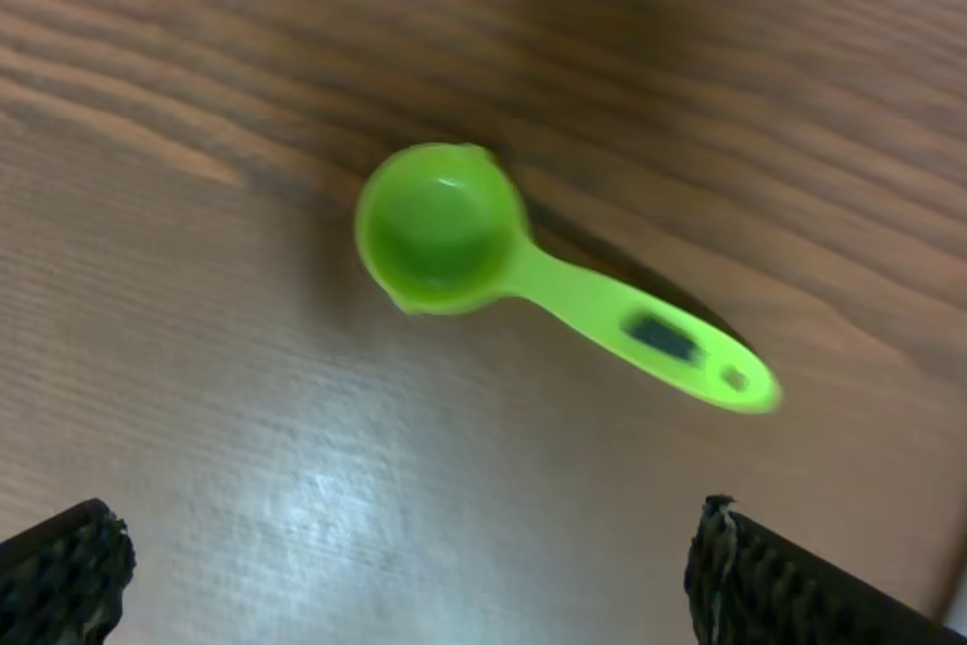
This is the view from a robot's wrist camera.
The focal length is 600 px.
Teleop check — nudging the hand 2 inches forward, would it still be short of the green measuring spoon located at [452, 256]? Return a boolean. True
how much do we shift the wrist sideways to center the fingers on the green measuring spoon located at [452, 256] Right 1.2 centimeters
